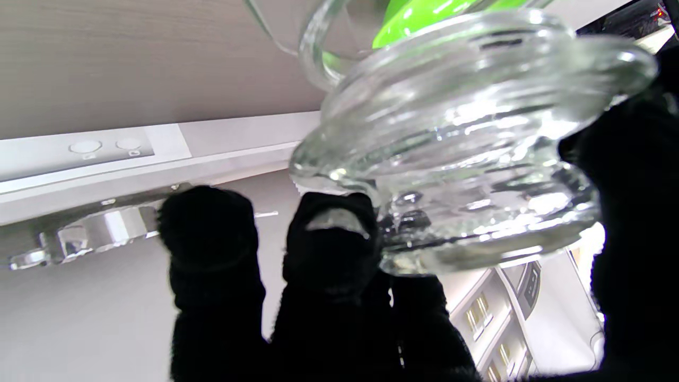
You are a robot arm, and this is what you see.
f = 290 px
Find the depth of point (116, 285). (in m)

~0.305 m

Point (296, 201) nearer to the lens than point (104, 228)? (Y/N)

N

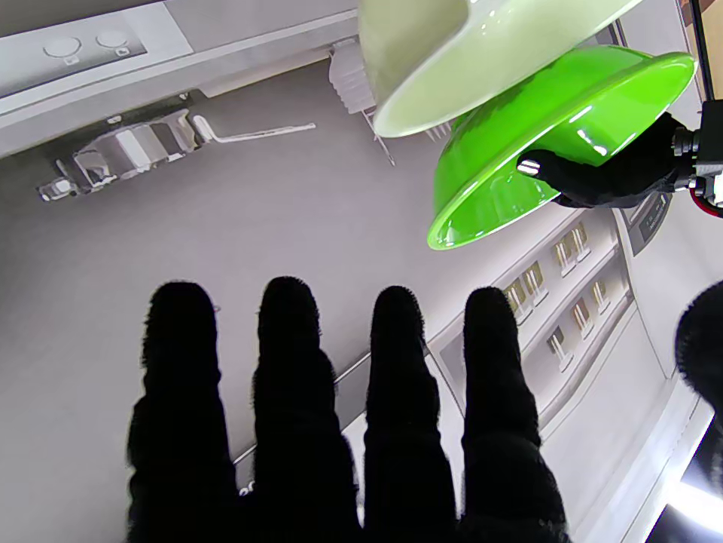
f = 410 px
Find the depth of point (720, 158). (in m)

~0.226 m

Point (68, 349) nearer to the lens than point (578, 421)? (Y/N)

Y

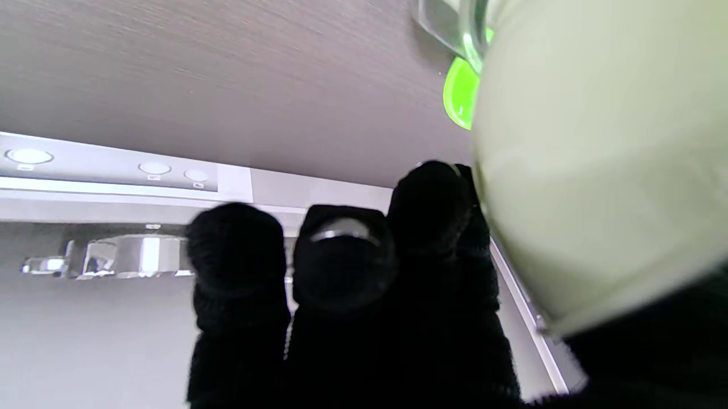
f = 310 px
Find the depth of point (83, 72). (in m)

~0.244 m

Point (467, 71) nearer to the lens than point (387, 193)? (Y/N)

Y

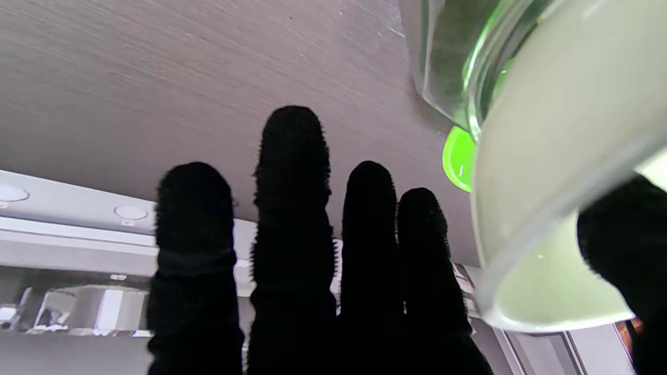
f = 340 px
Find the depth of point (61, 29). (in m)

~0.219 m

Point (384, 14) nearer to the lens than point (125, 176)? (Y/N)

Y

